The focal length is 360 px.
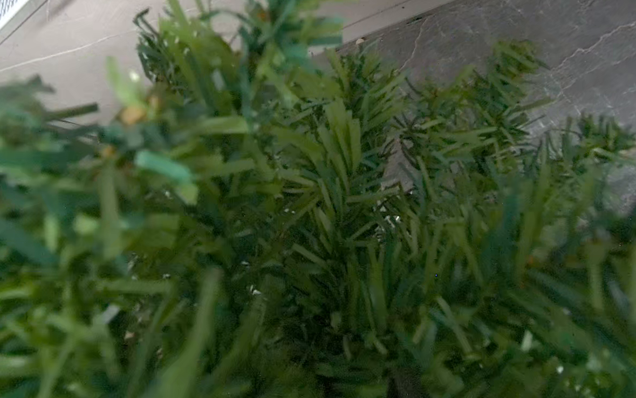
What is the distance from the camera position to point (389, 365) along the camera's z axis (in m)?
0.122

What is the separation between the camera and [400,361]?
12.0 centimetres

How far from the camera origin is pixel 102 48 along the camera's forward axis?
470 millimetres

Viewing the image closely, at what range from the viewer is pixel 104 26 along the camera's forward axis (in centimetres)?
42.7

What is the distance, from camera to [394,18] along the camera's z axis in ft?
1.304

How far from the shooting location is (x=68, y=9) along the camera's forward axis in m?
0.398

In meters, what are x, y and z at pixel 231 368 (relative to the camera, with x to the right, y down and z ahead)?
(-0.020, 0.037, 0.088)

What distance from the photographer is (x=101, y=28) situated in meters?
0.430

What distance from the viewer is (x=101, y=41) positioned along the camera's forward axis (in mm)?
456

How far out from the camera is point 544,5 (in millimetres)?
317
